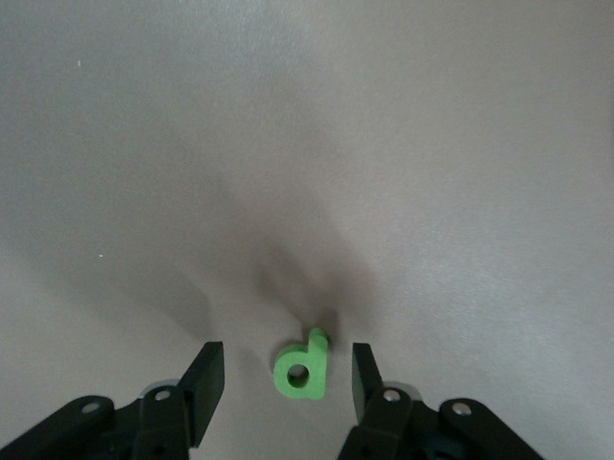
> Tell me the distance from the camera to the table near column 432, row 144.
6.2in.
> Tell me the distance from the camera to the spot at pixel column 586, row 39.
5.8in.
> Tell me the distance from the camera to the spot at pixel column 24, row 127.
6.4in.
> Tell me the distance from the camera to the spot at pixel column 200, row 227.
6.6in.
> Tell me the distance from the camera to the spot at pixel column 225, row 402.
7.2in.
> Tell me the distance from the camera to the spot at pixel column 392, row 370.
6.9in.
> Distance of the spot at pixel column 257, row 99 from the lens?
6.2in.
